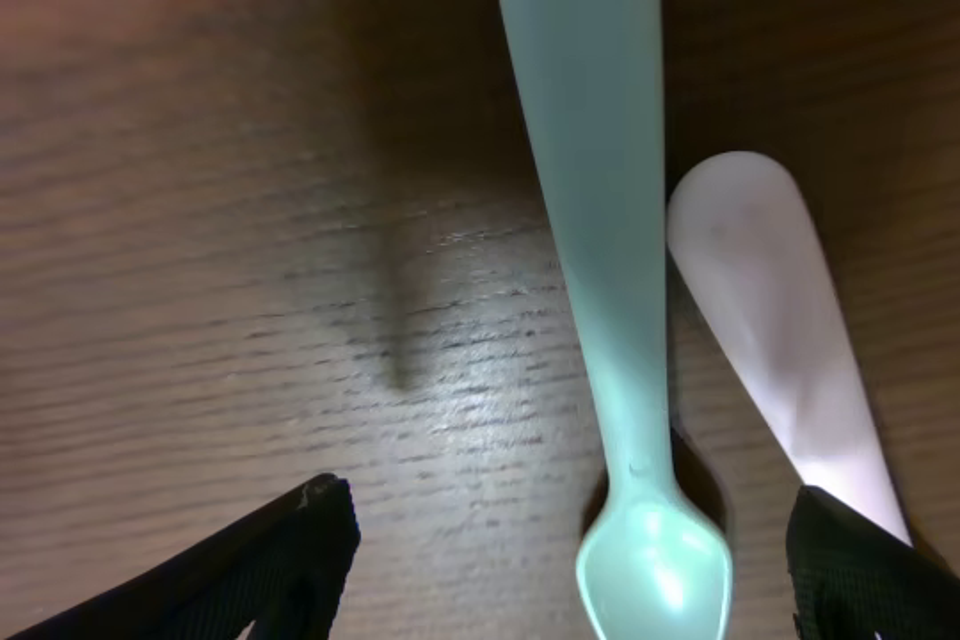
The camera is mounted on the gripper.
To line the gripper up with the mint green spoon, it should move 1.9 cm to the right and 2.7 cm down.
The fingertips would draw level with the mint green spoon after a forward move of 1.9 cm.
